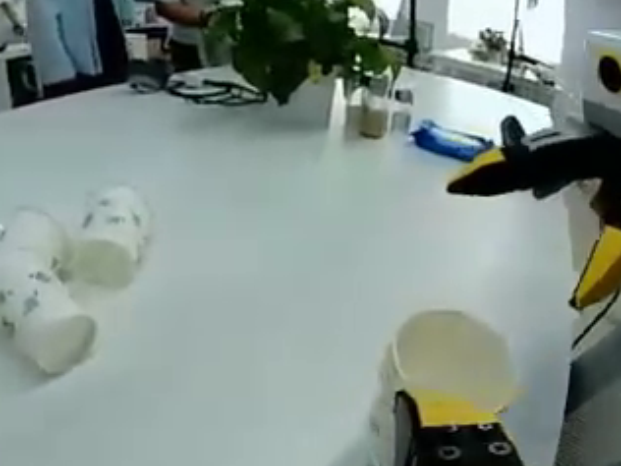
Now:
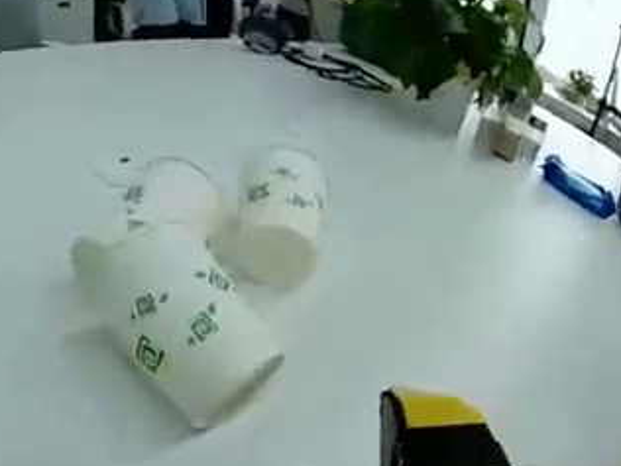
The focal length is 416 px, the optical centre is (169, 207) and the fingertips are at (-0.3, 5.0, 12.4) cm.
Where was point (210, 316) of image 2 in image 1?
[35, 298]
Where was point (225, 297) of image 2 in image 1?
[45, 286]
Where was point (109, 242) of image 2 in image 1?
out of view
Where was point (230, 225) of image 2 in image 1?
[70, 245]
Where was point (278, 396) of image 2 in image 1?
[106, 353]
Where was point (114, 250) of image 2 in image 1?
out of view
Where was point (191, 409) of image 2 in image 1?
[44, 363]
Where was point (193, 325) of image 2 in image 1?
[26, 303]
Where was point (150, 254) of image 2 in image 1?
[0, 270]
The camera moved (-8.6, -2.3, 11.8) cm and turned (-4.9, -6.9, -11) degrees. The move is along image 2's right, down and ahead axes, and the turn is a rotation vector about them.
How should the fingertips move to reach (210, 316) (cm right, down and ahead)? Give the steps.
Same point in image 1: (35, 298)
Lens distortion: too large to triangulate
Estimated depth ≈ 17.2 cm
Right of the camera = (x - centre x) × depth / focal length = (210 - 169) × 17.2 / 416 = 1.7 cm
Down from the camera = (y - centre y) × depth / focal length = (316 - 207) × 17.2 / 416 = 4.5 cm
From the fingertips = (right, down, depth) - fingertips = (1.7, 4.5, 17.2) - (-0.3, 5.0, 12.4) = (2.0, -0.5, 4.8) cm
If I closed now, would that point be between the fingertips? no
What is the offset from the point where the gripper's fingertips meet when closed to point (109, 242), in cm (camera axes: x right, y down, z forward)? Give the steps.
Same point in image 1: out of view, so can't triangulate
Estimated depth ≈ 20.5 cm
Right of the camera = (x - centre x) × depth / focal length = (109 - 169) × 20.5 / 416 = -3.0 cm
Down from the camera = (y - centre y) × depth / focal length = (242 - 207) × 20.5 / 416 = 1.7 cm
From the fingertips = (right, down, depth) - fingertips = (-3.0, 1.7, 20.5) - (-0.3, 5.0, 12.4) = (-2.7, -3.3, 8.1) cm
If I closed now, would that point be between the fingertips? no
